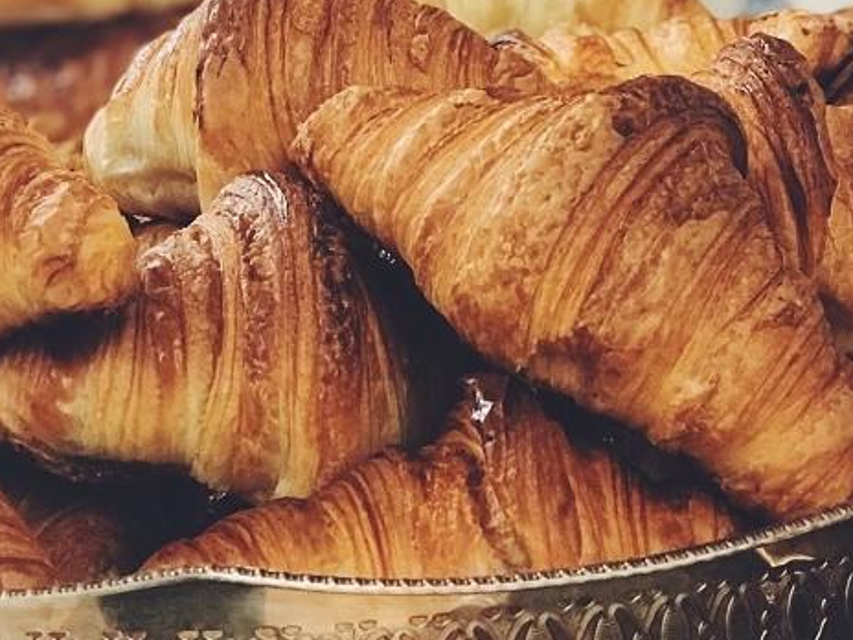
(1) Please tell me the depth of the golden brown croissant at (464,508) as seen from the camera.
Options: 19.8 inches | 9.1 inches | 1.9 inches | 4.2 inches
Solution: 19.8 inches
